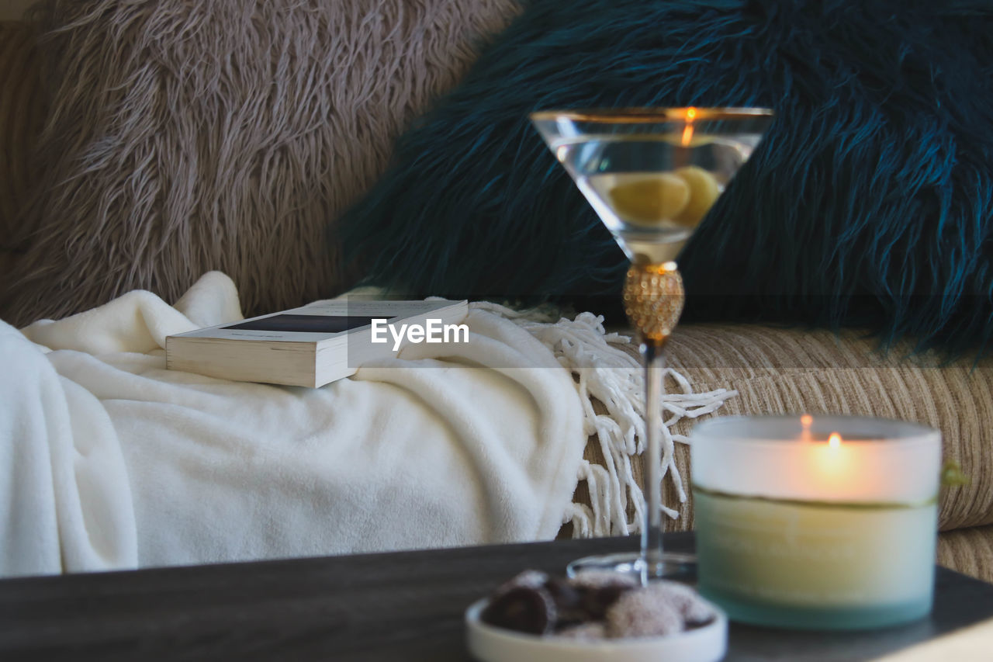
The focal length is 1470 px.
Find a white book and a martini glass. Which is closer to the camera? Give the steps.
White book: pixel (312, 341), depth ≈ 81.9 cm
Martini glass: pixel (651, 230), depth ≈ 60.3 cm
Compare the depths: 60.3 < 81.9
Answer: martini glass
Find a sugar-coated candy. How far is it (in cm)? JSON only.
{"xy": [644, 615], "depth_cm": 50.6}
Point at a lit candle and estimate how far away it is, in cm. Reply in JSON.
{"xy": [816, 520], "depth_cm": 54.3}
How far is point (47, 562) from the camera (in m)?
0.723
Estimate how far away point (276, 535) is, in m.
0.766
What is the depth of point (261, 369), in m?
0.836
